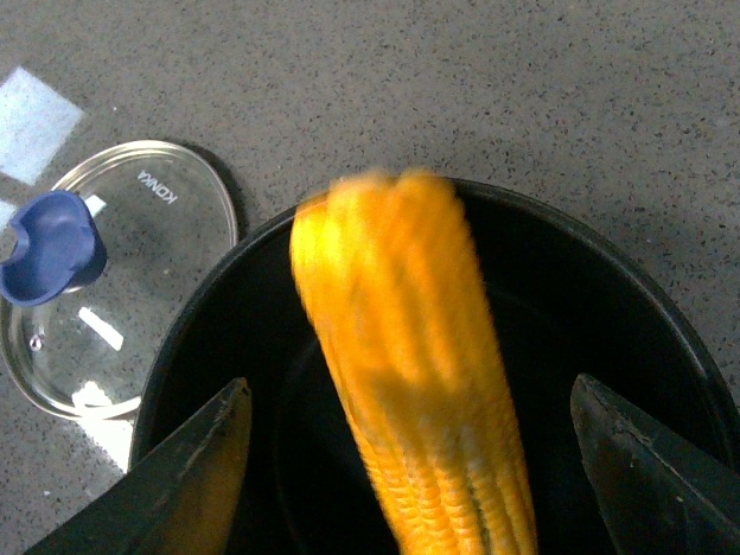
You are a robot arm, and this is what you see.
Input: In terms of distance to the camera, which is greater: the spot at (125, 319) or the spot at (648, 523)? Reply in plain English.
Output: Of the two, the spot at (125, 319) and the spot at (648, 523), the farther is the spot at (125, 319).
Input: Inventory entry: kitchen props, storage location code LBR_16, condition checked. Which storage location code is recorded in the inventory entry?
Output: The recorded storage location code is LBR_16.
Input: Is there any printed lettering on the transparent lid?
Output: Yes, there is printed lettering on the transparent lid.
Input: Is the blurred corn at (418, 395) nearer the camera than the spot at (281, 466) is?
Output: Yes.
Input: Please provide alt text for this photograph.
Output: A yellow ear of corn is positioned over a black round container on a speckled grey surface, beside a clear lid with a blue knob.
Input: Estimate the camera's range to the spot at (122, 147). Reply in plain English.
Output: Relative to the camera, the spot at (122, 147) sits at a depth of 30.0 cm.
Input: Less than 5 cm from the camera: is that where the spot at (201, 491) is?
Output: No.
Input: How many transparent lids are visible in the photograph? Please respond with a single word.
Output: One
